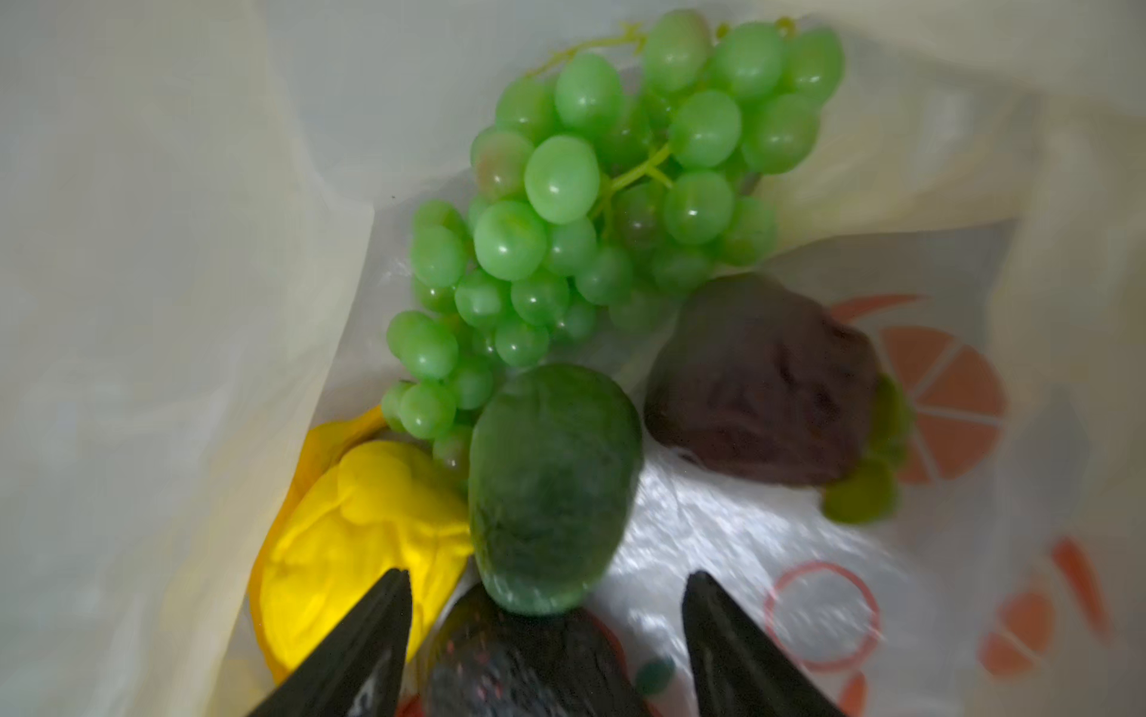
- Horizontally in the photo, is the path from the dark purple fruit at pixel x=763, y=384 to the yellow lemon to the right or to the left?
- Left.
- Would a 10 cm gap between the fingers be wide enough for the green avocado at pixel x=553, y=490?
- Yes.
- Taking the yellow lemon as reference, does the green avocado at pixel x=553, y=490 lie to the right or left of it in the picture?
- Right.
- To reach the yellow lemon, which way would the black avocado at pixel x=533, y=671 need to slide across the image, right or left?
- Left.
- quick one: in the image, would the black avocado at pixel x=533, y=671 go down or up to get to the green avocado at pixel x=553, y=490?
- Up.
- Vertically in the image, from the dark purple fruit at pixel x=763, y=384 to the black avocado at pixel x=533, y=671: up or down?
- Down.
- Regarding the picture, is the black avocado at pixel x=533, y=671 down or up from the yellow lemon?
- Down.
